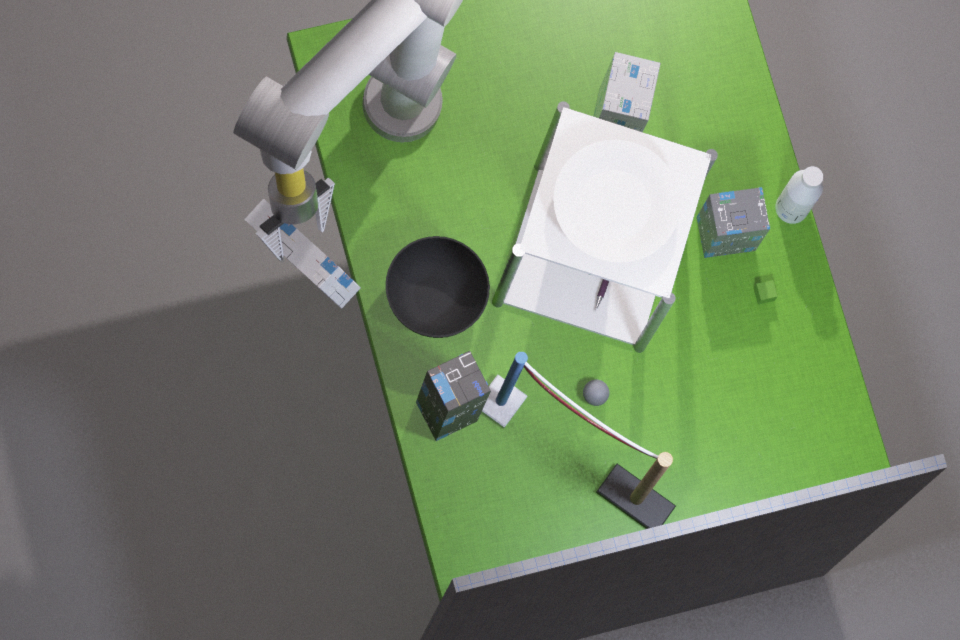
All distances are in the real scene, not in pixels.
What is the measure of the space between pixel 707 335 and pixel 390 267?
487 millimetres

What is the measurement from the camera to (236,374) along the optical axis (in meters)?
5.461

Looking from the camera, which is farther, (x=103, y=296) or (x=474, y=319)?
(x=103, y=296)

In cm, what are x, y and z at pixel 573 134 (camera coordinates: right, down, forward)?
(13.2, -26.3, 467.1)

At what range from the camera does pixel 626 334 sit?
4.889m

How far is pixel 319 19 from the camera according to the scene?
5633 millimetres

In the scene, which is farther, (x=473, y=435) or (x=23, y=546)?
(x=23, y=546)

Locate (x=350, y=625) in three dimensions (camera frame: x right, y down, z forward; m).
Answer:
(-0.211, 0.498, 5.374)

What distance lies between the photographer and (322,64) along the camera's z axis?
4406 mm

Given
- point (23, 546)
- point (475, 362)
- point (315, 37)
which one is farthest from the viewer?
point (23, 546)

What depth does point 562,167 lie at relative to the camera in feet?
15.278

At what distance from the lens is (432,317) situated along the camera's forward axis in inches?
191.72

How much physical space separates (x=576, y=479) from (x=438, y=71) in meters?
0.633

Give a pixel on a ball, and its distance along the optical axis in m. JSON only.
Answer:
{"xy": [596, 392], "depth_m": 4.831}

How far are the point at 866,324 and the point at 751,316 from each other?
2.345 ft

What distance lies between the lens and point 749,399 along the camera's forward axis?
16.051ft

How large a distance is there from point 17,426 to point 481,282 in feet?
3.153

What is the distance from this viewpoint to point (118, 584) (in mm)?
5353
